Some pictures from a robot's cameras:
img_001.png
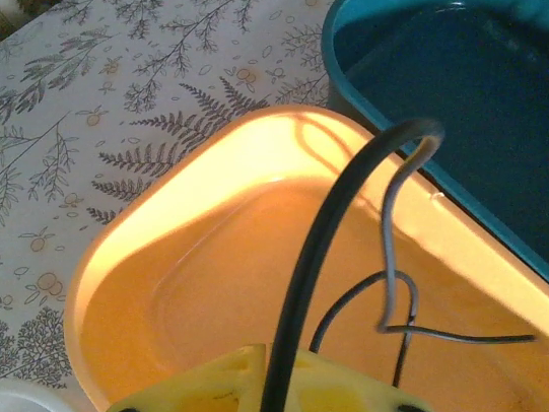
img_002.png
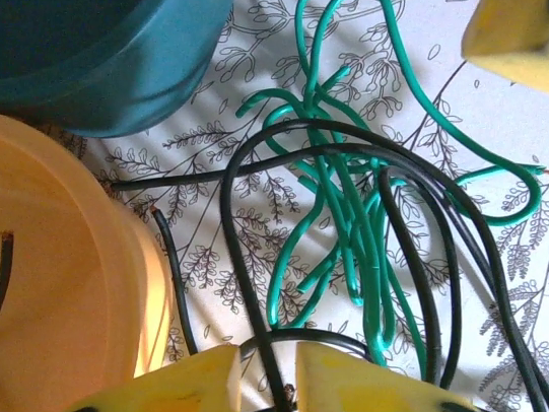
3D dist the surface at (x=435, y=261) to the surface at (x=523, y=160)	48 millimetres
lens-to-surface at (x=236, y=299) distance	143 millimetres
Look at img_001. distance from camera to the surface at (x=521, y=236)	232 millimetres
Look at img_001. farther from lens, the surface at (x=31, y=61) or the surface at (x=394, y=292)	The surface at (x=31, y=61)
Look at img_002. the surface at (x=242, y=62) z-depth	157 millimetres
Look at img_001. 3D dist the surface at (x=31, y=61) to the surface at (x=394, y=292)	289 millimetres
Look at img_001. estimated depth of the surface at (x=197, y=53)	279 millimetres
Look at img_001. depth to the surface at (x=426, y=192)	175 millimetres
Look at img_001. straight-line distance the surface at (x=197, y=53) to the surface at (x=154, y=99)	46 millimetres
